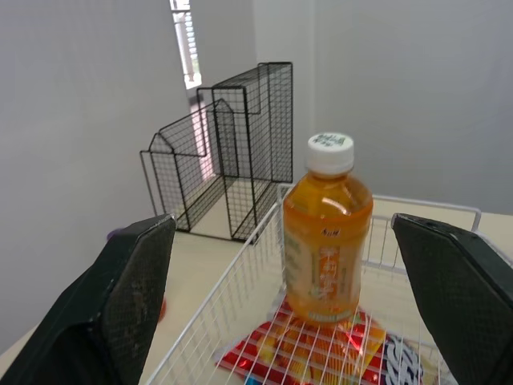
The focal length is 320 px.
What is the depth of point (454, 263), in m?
0.071
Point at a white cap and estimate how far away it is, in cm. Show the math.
Location: (330, 156)
Opposite edges: (307, 153), (353, 153)
Apparent span = 353 − 307 = 46 px
Real span ≈ 2.7 cm
Depth = focal length × real span / apparent span = 320 × 2.7 / 46 = 18.8 cm
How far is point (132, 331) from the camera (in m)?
0.068
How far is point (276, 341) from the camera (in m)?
0.292
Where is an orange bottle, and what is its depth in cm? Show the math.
Location: (329, 206)
Opposite edges: (284, 228), (368, 228)
Apparent span = 368 − 284 = 84 px
Real span ≈ 5.3 cm
Depth = focal length × real span / apparent span = 320 × 5.3 / 84 = 20.2 cm
